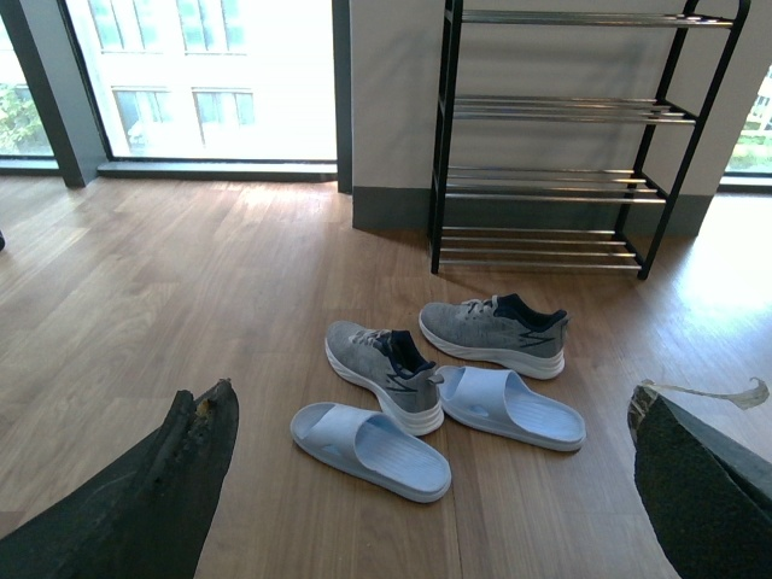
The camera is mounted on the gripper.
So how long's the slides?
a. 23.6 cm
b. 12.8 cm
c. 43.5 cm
a
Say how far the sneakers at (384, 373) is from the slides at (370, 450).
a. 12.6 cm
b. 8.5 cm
a
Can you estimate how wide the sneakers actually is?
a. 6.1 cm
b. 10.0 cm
b
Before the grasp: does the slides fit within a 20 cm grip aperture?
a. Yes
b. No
a
